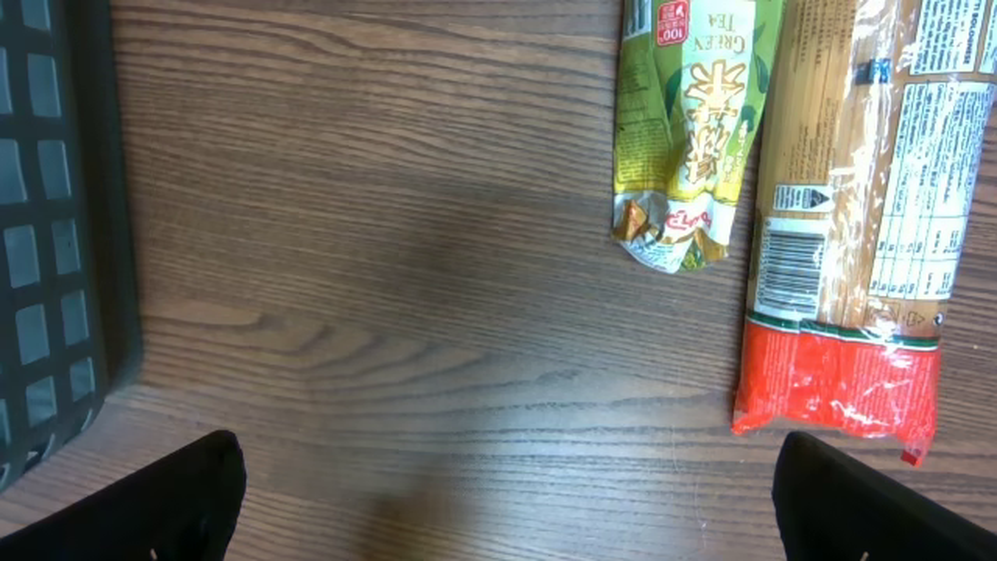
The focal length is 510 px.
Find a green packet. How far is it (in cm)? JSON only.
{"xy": [697, 53], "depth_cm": 18.7}
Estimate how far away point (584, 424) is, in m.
0.28
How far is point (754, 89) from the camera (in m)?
0.19
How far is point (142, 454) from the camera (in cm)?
33.6
